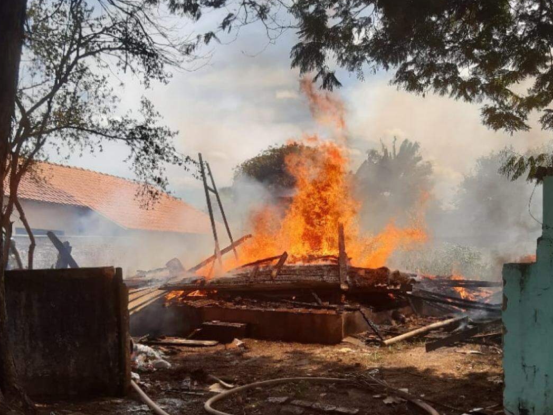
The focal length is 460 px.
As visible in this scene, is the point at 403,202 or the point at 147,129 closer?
the point at 147,129

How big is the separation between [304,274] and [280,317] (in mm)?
2068

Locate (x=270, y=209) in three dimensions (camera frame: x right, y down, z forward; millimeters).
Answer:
(-455, 181, 35292)

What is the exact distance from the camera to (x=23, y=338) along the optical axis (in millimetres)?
5687

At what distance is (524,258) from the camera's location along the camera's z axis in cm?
2075

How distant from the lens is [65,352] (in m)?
5.74

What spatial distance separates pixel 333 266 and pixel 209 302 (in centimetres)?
357

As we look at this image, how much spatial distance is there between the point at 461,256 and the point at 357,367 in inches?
937

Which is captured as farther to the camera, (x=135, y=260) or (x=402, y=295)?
(x=135, y=260)

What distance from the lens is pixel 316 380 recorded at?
6.86 meters

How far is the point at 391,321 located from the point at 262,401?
22.9 ft

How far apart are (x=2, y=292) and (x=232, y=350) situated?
5.96 m

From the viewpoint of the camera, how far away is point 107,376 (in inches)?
230

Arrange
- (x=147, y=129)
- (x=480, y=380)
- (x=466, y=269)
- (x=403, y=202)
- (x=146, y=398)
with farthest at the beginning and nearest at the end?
(x=403, y=202), (x=466, y=269), (x=147, y=129), (x=480, y=380), (x=146, y=398)

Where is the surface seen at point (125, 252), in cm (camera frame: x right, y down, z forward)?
(-881, 263, 2723)

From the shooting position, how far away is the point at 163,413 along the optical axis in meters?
5.26

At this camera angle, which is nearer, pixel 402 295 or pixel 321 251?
pixel 402 295

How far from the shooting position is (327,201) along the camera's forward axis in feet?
62.6

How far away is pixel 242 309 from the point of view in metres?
11.6

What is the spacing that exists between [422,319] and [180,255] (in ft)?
72.5

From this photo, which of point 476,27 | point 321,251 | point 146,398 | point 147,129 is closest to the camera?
point 146,398

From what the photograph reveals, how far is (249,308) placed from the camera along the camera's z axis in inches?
461

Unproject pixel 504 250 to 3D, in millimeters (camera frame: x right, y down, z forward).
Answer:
(15782, 2945, 31994)
